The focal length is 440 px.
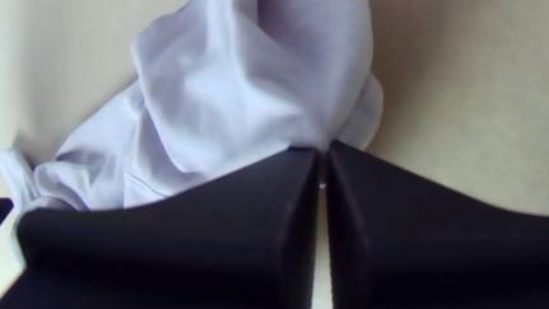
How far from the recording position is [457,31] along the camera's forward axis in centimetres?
17.8

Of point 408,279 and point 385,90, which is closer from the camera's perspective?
point 408,279

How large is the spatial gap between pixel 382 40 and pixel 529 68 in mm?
71

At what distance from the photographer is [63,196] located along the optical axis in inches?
14.03

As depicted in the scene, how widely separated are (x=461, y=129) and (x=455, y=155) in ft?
0.04

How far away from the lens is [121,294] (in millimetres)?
44

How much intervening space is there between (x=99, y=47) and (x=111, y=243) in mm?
328

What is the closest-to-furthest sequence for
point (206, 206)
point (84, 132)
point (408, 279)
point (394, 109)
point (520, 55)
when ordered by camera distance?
point (408, 279)
point (206, 206)
point (520, 55)
point (394, 109)
point (84, 132)

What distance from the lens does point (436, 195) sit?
0.06 meters

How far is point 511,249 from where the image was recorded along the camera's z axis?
3.8cm

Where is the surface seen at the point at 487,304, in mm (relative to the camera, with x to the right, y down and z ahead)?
(21, 17, 40)

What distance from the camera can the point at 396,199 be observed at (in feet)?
0.21

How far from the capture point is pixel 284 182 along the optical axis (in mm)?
77

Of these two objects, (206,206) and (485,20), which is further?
(485,20)

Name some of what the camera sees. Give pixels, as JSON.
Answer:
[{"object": "t-shirt", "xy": [264, 64]}]

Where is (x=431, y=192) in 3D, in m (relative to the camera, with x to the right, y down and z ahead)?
(0.024, 0.007, 0.066)

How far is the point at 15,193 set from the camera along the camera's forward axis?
0.46 m
